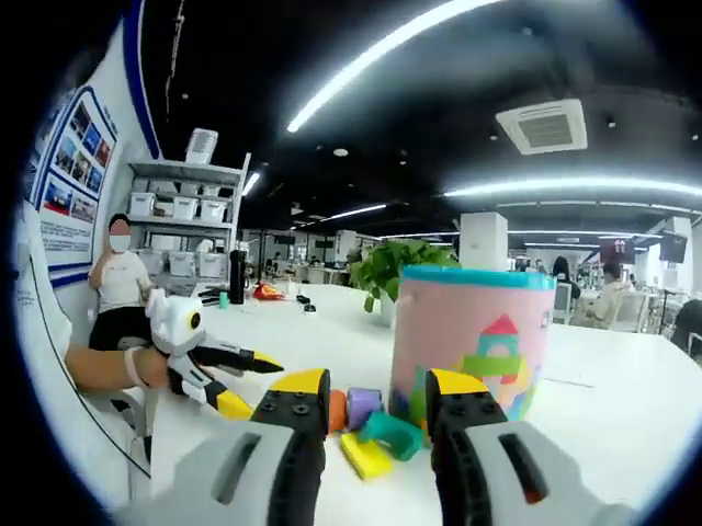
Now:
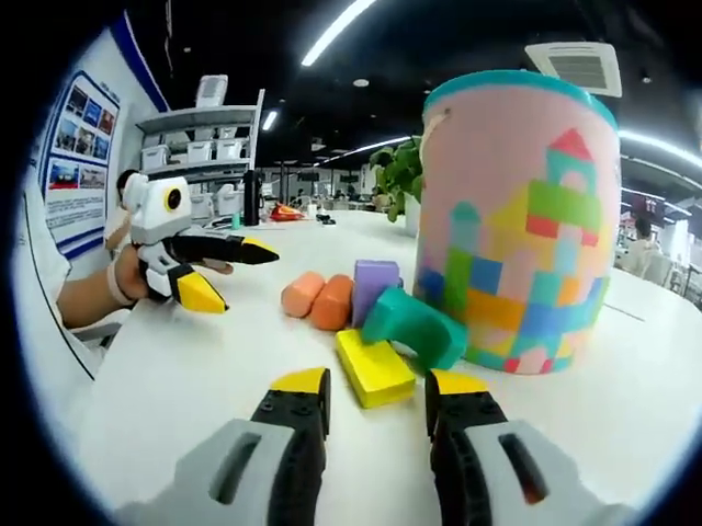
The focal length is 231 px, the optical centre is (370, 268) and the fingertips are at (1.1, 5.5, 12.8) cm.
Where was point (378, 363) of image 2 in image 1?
[369, 455]
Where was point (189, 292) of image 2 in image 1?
[225, 405]
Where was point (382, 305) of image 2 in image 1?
[370, 423]
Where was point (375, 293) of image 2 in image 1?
[364, 412]
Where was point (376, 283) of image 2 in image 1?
[366, 409]
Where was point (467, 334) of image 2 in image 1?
[425, 436]
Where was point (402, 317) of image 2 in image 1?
[382, 430]
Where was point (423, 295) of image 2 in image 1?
[396, 410]
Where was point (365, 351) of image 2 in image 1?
[361, 447]
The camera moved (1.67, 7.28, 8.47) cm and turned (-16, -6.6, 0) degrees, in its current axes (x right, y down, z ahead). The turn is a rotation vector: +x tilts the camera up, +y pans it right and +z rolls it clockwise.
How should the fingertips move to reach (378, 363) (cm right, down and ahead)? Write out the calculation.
In image 1: (369, 455)
Lens distortion: large, but it mostly cancels out here
With the camera's turn undone = (369, 455) rotated by (16, 6.6, 0) degrees = (394, 367)
Disparity in x = 394 - 378 = 16 px
Pixels from centre = 394 - 370 = 24 px
Depth = (focal length · move right - pixels from centre · move ahead) / disparity = (231 · 1.67 - 24 · 8.47) / 16 = (385.77 - 203.28) / 16 = 182.49 / 16 = 11.4 cm
Right of the camera ≈ 0.4 cm
Down from the camera ≈ 5.0 cm
From the fingertips = (right, down, depth) - fingertips = (0.4, 5.0, 11.4) - (1.1, 5.5, 12.8) = (-0.7, -0.5, -1.4) cm
Would closing now pinch that exact spot? yes
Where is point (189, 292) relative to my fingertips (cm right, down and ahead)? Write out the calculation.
In image 1: (225, 405)
Lens distortion: large, but it mostly cancels out here
With the camera's turn undone = (225, 405) rotated by (16, 6.6, 0) degrees = (273, 323)
Disparity in x = 273 - 189 = 84 px
Pixels from centre = 273 - 370 = -97 px
Depth = (focal length · move right - pixels from centre · move ahead) / disparity = (231 · 1.67 - (-97) · 8.47) / 84 = (385.77 - (-821.59)) / 84 = 1207.36 / 84 = 14.4 cm
Right of the camera ≈ -14.7 cm
Down from the camera ≈ 1.9 cm
From the fingertips = (right, down, depth) - fingertips = (-14.7, 1.9, 14.4) - (1.1, 5.5, 12.8) = (-15.8, -3.6, 1.6) cm
Would closing now pinch that exact spot? no
